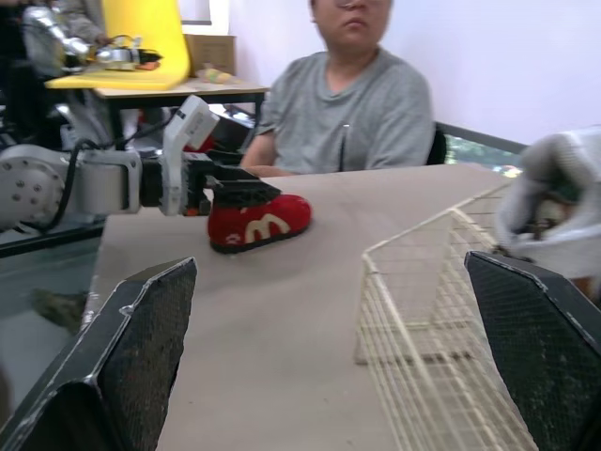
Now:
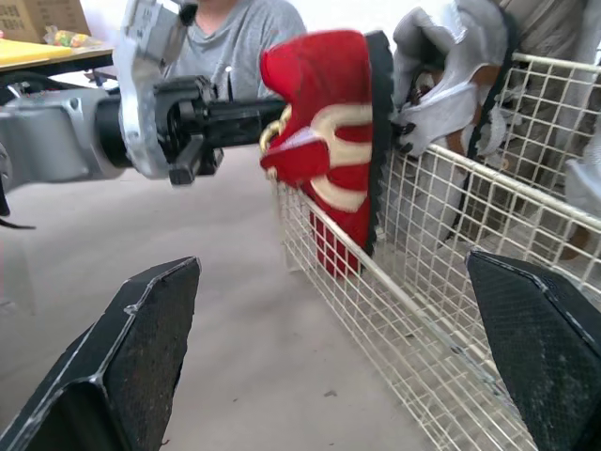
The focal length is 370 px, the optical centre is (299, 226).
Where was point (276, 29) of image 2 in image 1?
[401, 97]
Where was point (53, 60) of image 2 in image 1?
[200, 92]
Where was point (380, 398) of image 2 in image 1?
out of view
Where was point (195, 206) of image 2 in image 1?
[281, 259]
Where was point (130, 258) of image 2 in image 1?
[208, 297]
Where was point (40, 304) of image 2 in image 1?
hidden
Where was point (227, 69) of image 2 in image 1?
[345, 127]
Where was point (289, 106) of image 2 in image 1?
moved
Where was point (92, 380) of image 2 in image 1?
on the gripper
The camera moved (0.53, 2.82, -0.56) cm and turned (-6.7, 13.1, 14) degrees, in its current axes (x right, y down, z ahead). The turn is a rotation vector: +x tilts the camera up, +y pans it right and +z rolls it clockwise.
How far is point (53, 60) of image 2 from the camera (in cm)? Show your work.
Match in image 1: (200, 92)
Lens distortion: small
With the camera's turn undone = (200, 92) rotated by (6.7, -13.1, -14) degrees = (53, 67)
Disparity in y = 67 − 60 = 7 px, too small to triangulate
Estimated depth ≈ 110.7 cm
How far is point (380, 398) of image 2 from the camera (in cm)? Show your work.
Match in image 1: out of view, so can't triangulate
Estimated depth ≈ 22.1 cm
